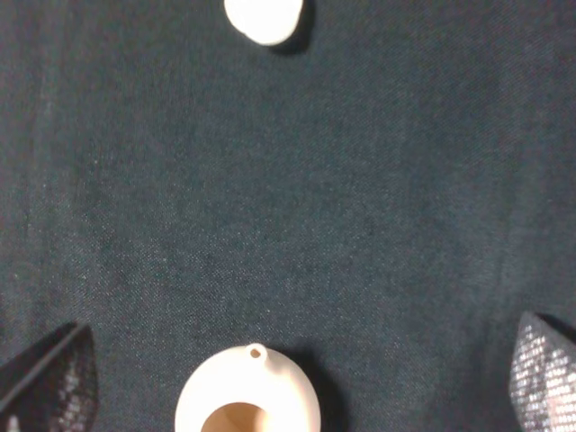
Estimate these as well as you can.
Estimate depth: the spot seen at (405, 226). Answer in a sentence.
The depth is 35.3 centimeters.
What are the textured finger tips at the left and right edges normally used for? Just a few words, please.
Gripping and holding objects
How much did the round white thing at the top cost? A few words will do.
Can't tell from the photo
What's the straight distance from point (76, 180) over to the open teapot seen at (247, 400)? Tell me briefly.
Roughly 18.3 centimeters.
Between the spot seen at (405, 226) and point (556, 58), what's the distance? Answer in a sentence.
That's roughly 13.7 centimeters.
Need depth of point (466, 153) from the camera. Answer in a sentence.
It's 34.7 centimeters away.
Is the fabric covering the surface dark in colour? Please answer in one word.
Yes
